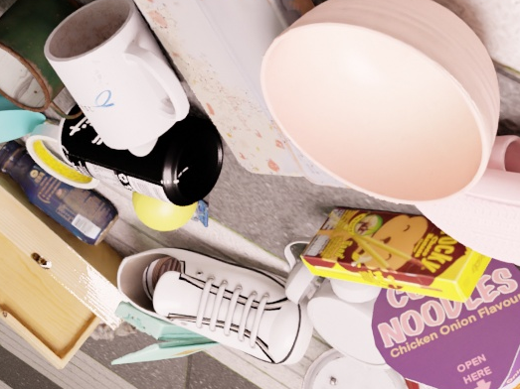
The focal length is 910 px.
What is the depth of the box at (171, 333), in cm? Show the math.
Edge pixels: (111, 363), (218, 343)
Actual size across the line of sight: about 13.1 cm
Size in the image = sqrt((218 - 111)^2 + (363 - 343)^2) = 109 px
Depth = focal length * actual size / size in the image = 910 * 13.1 / 109 = 109.4 cm
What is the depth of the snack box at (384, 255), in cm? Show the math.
Edge pixels: (314, 236), (487, 267)
Actual size across the line of sight: about 14.1 cm
Size in the image = sqrt((487 - 314)^2 + (267 - 236)^2) = 176 px
Depth = focal length * actual size / size in the image = 910 * 14.1 / 176 = 72.9 cm
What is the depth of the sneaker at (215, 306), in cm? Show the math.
Edge pixels: (121, 261), (311, 338)
Actual size across the line of sight: about 21.8 cm
Size in the image = sqrt((311 - 121)^2 + (338 - 261)^2) = 205 px
Depth = focal length * actual size / size in the image = 910 * 21.8 / 205 = 96.8 cm
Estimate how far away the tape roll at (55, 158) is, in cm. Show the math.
Edge pixels: (44, 122), (87, 189)
Actual size across the line of sight: about 8.9 cm
Size in the image = sqrt((87 - 44)^2 + (189 - 122)^2) = 80 px
Depth = focal length * actual size / size in the image = 910 * 8.9 / 80 = 101.2 cm
